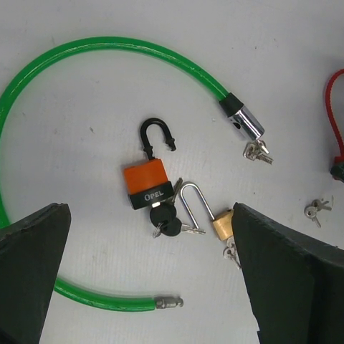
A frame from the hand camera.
(1) Based on this wrist cam shot, is the brass padlock at (224, 224) left of where the TCP is now? (Y/N)
Solution: N
(2) How far should the end effector advance along its axis to be level with the brass padlock at (224, 224) (metres)?
Solution: Looks like 0.080 meters.
(3) With 0.05 meters more along my pointing direction, would I still be short of the orange padlock at (147, 183)? (Y/N)
Solution: Y
(4) Relative to the gripper, how far over to the left or right is the orange padlock at (147, 183) (metres)?
Solution: It comes to 0.003 meters left.
